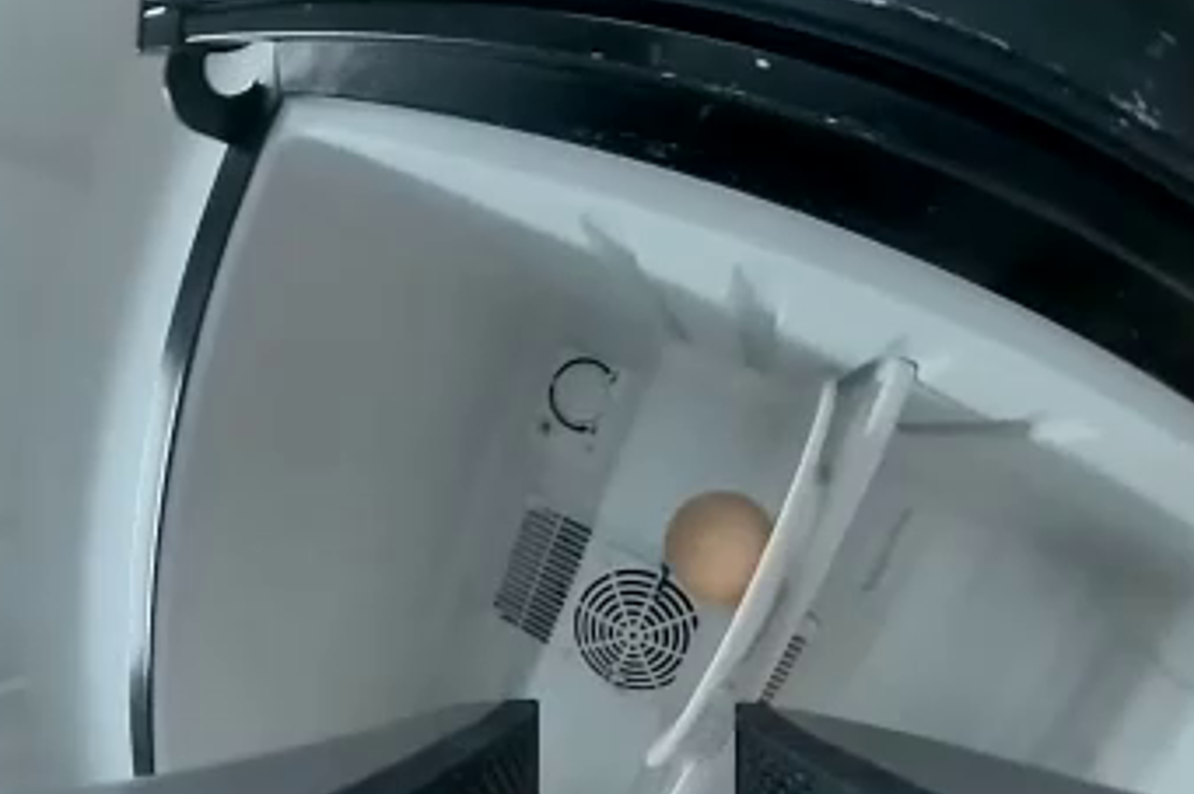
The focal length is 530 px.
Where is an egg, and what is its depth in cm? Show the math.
Position in the image: (712, 543)
Edge pixels: (690, 595), (737, 494)
Size in pixels = sqrt((737 - 690)**2 + (595 - 494)**2) = 111 px
Physical size ~ 3.9 cm
Distance = focal length * physical size / size in pixels = 530 * 3.9 / 111 = 18.6 cm
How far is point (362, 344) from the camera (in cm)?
20.5
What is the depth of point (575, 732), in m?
0.346
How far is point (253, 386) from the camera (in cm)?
16.8
